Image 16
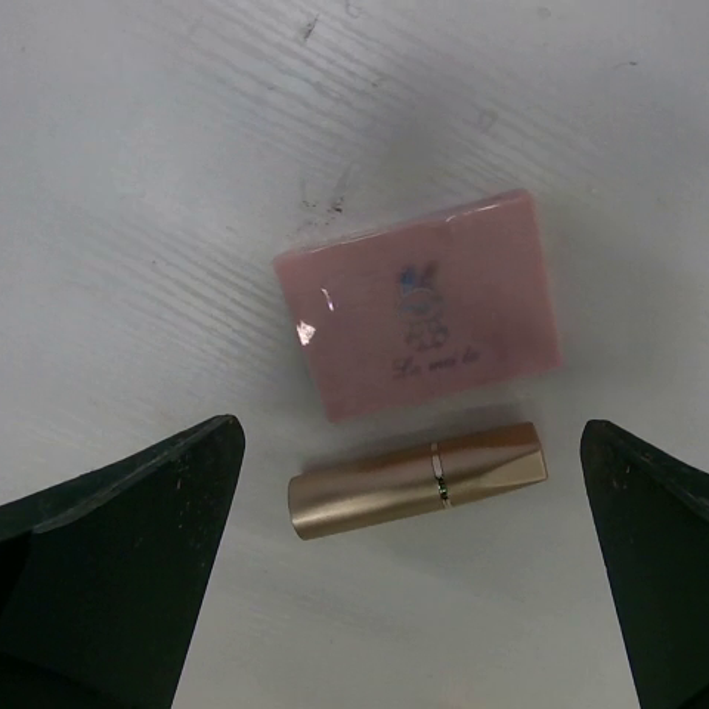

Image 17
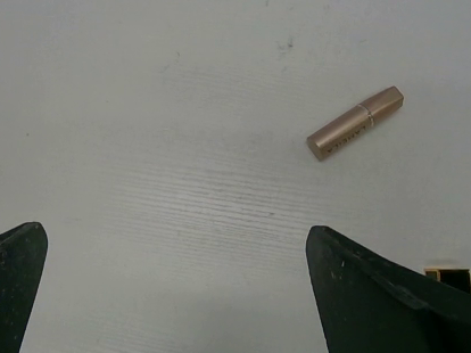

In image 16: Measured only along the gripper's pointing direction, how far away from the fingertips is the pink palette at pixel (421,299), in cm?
3.7 centimetres.

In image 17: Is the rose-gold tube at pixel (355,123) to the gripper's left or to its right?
Going by the photo, right.

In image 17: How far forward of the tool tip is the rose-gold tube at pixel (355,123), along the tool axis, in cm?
It's 17.1 centimetres.

